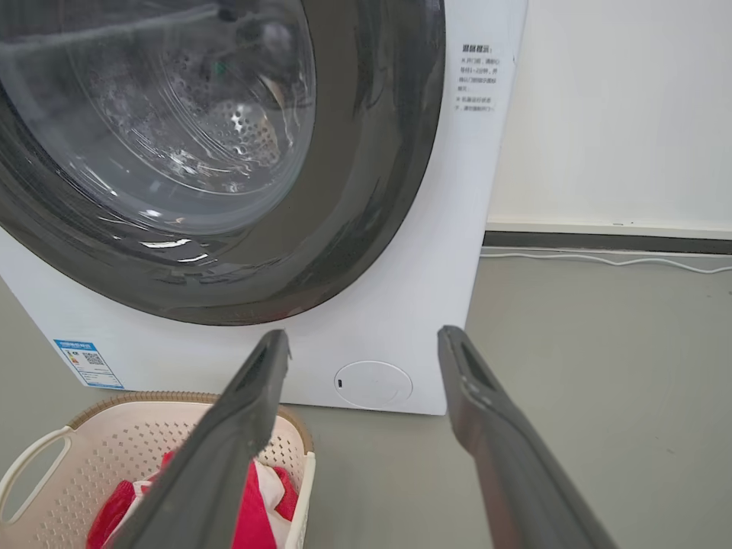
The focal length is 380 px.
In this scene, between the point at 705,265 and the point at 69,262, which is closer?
the point at 69,262

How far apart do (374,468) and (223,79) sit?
482 millimetres

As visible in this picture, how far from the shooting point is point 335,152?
28.4cm

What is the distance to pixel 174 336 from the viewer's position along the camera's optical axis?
0.484 m

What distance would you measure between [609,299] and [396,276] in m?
0.552

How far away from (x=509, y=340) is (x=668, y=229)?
1.637 feet

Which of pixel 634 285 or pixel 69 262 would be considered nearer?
pixel 69 262

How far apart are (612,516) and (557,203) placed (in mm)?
610

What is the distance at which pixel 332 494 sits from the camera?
0.471 m

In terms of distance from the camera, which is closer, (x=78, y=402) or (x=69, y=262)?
(x=69, y=262)

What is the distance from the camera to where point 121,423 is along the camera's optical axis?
43.4cm

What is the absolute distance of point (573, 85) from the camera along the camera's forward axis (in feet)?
2.245

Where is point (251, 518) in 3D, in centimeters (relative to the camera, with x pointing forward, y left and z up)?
(38.8, 12.1, -25.7)

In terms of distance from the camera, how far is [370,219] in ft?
0.993

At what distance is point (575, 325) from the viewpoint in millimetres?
677

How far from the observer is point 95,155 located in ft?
1.187

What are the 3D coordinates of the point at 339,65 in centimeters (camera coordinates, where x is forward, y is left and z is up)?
(24.7, 1.7, 13.9)
